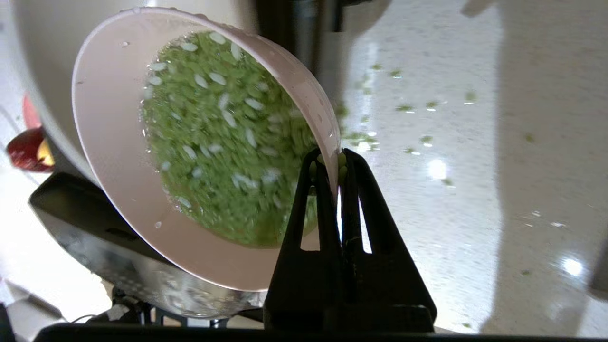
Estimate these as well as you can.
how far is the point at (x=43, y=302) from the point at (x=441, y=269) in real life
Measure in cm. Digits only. 102
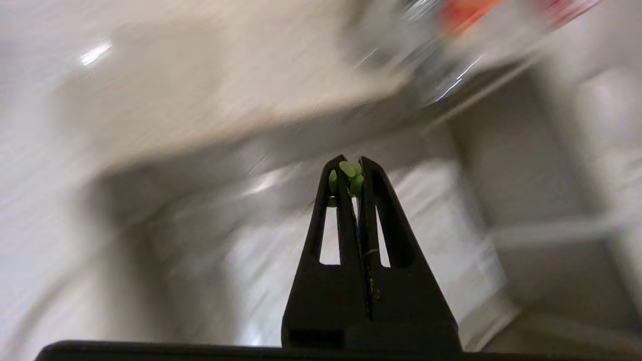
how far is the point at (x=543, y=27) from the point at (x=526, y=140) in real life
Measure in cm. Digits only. 18
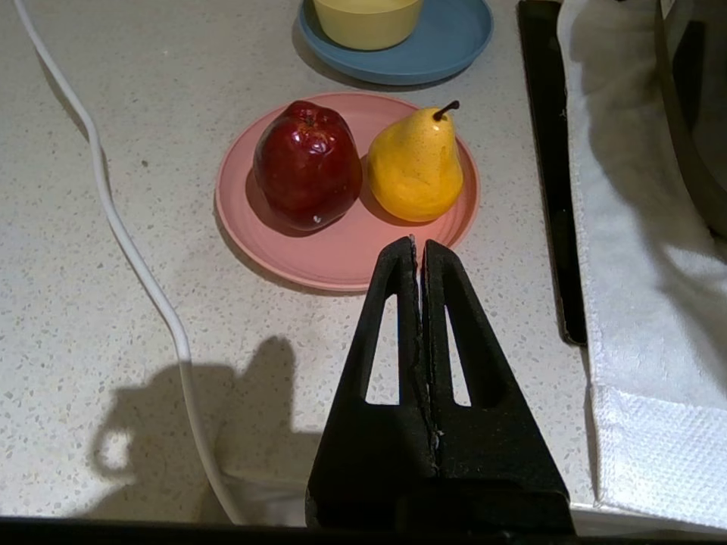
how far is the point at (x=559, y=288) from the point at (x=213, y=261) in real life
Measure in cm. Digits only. 25
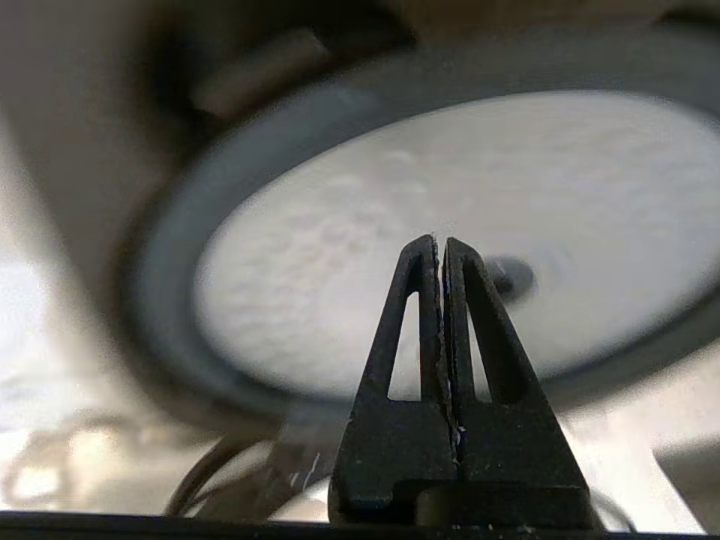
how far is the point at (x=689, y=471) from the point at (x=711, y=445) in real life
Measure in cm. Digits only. 5
